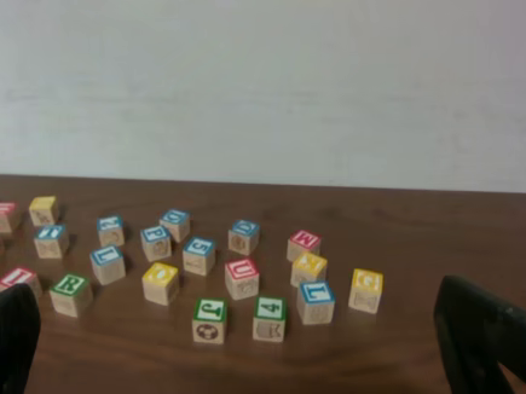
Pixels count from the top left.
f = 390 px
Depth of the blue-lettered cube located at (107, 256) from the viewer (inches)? Somewhere near 17.9 inches.
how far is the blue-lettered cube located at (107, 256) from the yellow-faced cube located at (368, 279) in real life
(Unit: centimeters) Around 29.3 centimeters.
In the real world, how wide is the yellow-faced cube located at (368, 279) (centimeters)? That'd be about 3.1 centimeters.
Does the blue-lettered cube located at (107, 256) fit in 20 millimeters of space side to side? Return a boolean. false
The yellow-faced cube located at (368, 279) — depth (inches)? The camera is 16.5 inches from the yellow-faced cube located at (368, 279).
